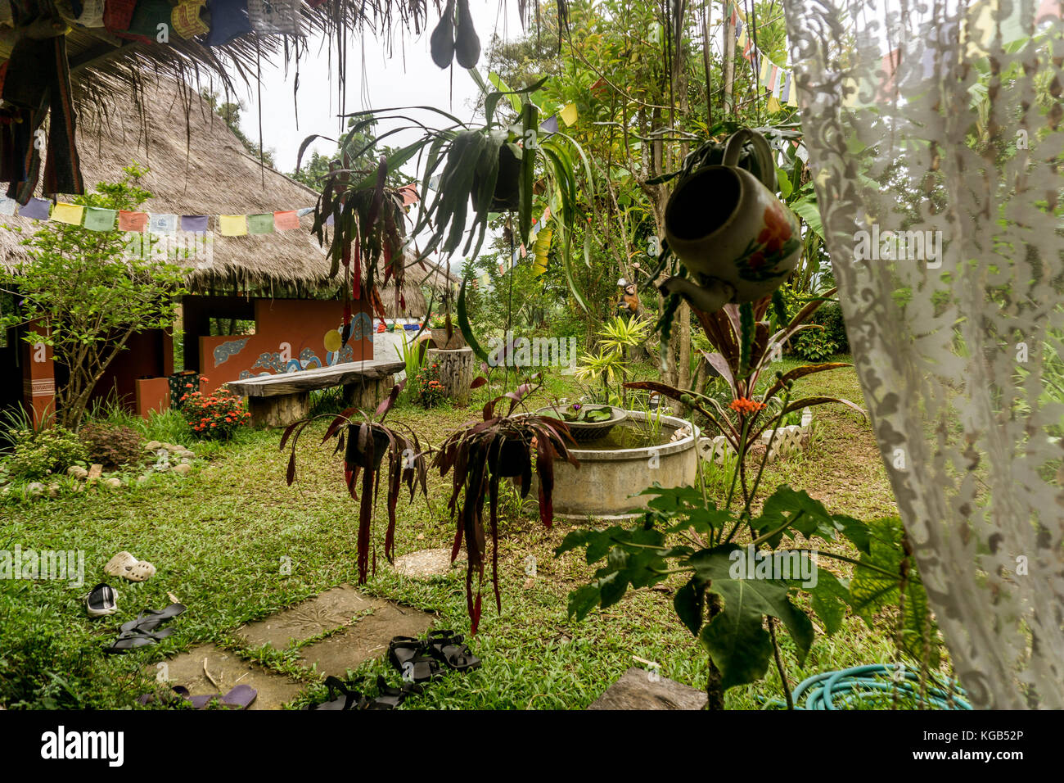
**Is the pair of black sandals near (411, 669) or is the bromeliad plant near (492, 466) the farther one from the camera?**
the pair of black sandals

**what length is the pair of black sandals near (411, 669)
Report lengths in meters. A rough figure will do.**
0.5 metres

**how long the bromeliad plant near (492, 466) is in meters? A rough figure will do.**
0.5 metres

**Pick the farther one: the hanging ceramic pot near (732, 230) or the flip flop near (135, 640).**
the flip flop

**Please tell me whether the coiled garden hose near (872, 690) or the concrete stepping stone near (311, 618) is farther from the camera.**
the concrete stepping stone

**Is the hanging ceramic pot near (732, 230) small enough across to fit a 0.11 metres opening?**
no

